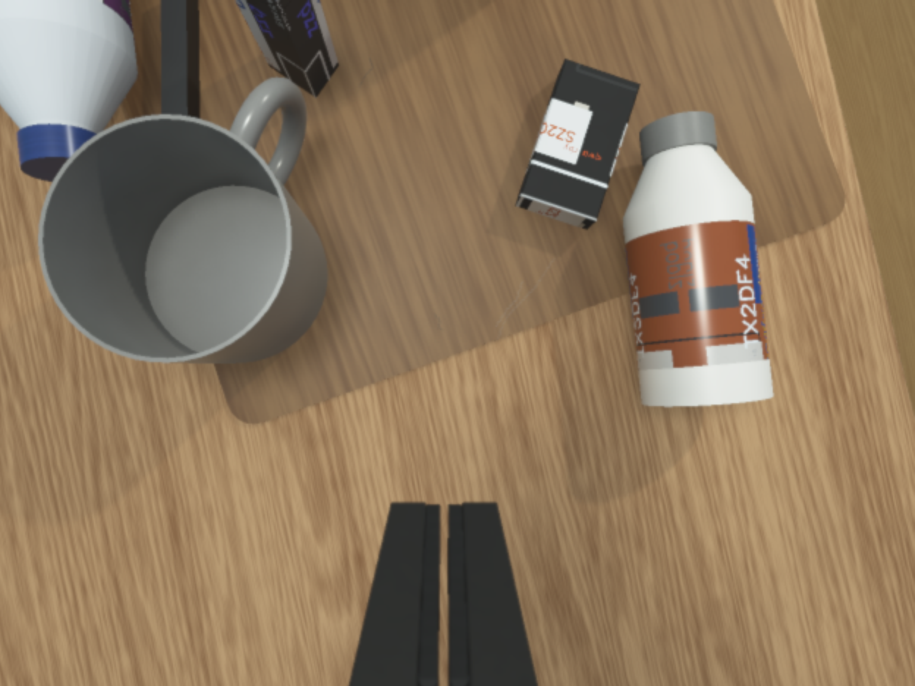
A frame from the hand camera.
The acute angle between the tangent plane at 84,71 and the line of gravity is 29 deg.
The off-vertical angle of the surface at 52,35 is 47 deg.
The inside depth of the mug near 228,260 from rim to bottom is 67 mm.
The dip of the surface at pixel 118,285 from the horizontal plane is 89 deg.
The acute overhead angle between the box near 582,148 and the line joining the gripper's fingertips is 72 deg.
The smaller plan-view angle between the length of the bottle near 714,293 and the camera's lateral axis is 85 deg.
